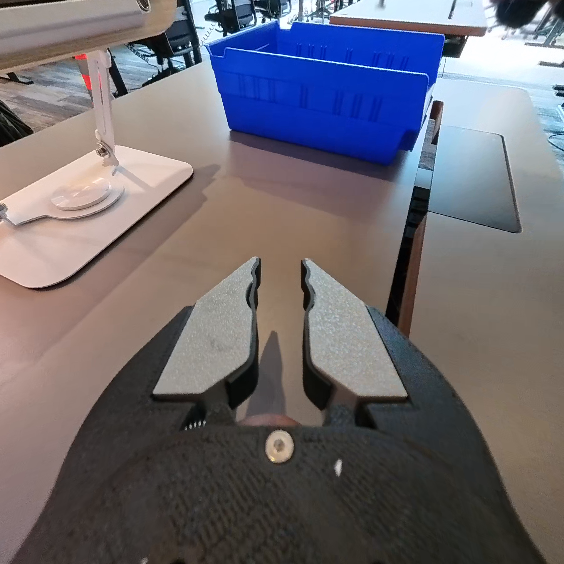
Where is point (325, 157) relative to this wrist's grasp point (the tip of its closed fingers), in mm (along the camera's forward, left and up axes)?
(193, -63, 166)

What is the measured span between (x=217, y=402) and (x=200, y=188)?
0.291 metres

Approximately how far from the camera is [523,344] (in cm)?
18.2

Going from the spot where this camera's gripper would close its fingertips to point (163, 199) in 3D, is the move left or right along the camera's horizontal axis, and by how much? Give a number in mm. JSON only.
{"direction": "left", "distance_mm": 141}

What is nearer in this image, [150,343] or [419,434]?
[419,434]

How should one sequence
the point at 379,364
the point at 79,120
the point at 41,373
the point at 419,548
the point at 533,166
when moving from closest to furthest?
the point at 419,548 < the point at 379,364 < the point at 41,373 < the point at 533,166 < the point at 79,120

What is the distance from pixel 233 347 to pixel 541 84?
474.0cm

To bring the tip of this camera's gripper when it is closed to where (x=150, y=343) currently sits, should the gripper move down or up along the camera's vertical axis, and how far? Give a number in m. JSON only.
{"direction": "down", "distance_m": 0.035}

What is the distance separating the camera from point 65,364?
0.172 m

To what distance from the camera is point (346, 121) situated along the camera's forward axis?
0.306 m

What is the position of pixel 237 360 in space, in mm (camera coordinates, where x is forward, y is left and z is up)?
(72, 14, -24)

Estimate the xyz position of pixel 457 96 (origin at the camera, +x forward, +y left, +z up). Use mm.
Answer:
(491, -365, 385)

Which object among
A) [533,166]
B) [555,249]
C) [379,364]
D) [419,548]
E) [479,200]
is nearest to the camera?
[419,548]

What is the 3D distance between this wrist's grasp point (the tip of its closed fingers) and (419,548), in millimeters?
130

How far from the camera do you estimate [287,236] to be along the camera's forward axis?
0.822ft

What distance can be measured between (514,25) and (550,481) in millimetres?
403

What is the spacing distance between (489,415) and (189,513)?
0.195m

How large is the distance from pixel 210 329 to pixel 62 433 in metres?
0.150

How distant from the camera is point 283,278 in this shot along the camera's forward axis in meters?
0.218

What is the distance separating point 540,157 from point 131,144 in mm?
612

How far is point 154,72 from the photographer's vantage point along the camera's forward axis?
113.15 inches

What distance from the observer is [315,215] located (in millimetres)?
270

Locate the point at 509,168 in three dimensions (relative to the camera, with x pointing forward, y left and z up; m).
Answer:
(0.331, -0.318, 0.159)

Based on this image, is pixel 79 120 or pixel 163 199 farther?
pixel 79 120

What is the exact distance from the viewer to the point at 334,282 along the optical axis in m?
0.108

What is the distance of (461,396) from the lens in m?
0.161

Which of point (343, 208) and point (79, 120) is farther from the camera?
point (79, 120)
